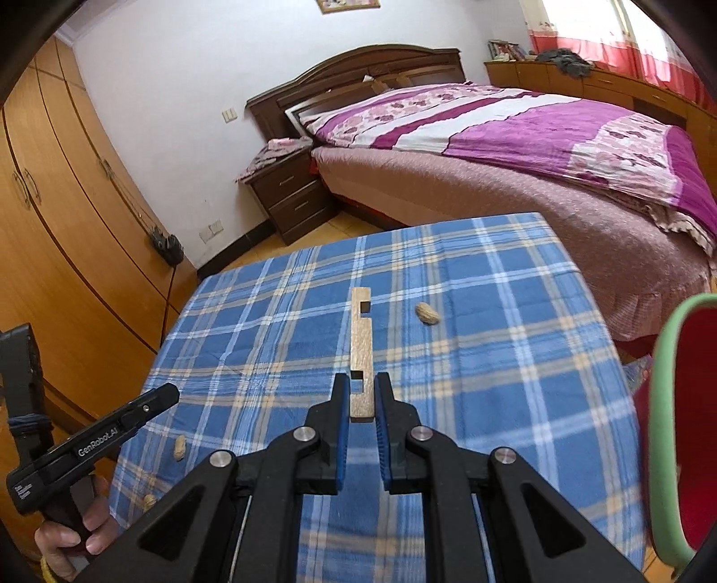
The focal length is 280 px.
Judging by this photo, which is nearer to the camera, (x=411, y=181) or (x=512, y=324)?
(x=512, y=324)

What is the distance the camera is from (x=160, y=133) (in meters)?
1.148

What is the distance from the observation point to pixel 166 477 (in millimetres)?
201

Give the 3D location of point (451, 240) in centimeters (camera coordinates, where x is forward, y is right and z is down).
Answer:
(30.1, 10.6, -8.3)

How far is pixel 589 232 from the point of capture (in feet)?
1.329

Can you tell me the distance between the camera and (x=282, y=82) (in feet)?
4.463

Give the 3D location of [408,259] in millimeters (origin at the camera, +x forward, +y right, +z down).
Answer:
(303, 55, -59)

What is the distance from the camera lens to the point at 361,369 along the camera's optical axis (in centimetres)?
12.8

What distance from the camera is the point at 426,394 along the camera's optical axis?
0.192 m

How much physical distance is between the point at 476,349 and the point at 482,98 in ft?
6.160

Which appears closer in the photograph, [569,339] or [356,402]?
[356,402]

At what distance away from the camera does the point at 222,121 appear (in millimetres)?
1334

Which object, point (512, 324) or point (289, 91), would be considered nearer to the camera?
point (512, 324)

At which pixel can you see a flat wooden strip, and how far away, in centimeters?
(362,341), 14.0 centimeters

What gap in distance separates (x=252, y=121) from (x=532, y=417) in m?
2.052

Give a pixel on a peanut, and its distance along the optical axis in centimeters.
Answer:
(428, 313), 23.5 centimeters

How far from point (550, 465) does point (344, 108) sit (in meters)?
2.033

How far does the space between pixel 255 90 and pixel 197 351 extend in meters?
1.899

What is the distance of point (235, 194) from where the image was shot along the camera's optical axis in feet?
5.418

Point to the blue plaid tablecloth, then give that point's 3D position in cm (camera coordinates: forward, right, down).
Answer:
(493, 359), at (19.0, 10.2, 3.6)

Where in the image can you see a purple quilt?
(538, 130)
